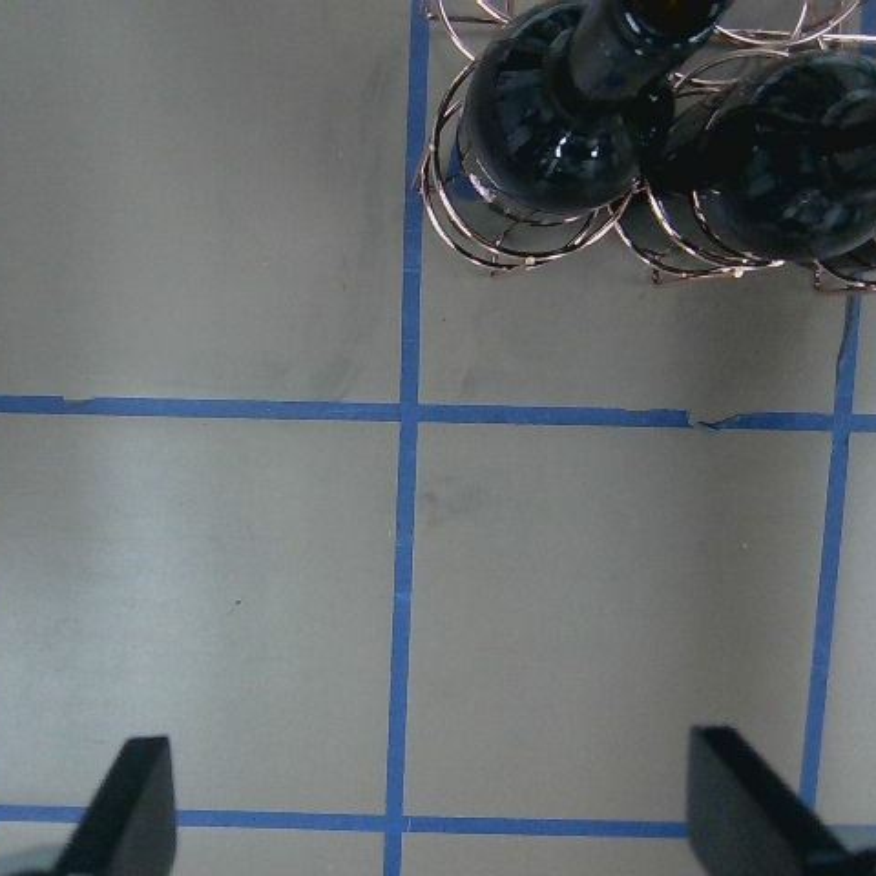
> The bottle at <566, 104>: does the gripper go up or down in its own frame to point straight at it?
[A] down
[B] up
B
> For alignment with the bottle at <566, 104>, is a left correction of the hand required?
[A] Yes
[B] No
B
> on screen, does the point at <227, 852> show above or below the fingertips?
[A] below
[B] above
A
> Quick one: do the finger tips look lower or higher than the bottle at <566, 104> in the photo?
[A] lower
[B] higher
A
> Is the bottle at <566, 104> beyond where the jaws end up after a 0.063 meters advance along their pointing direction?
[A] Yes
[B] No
A
